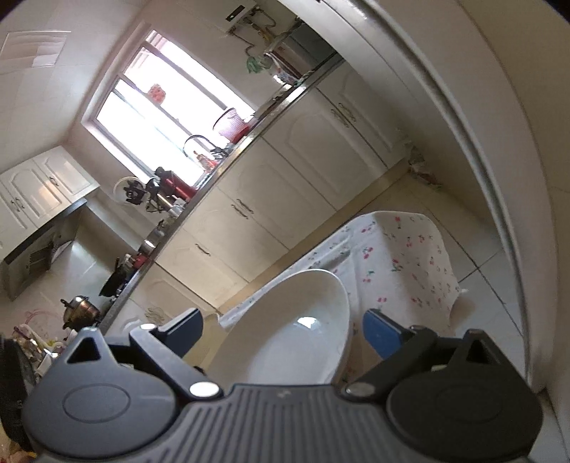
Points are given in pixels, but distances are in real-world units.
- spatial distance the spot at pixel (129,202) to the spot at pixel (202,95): 3 feet
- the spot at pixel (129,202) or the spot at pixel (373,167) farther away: the spot at pixel (129,202)
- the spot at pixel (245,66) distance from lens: 5 feet
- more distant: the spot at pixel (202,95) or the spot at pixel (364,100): the spot at pixel (202,95)
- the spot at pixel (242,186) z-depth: 4 feet
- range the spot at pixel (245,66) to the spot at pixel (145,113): 3 feet
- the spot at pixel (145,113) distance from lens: 6 feet
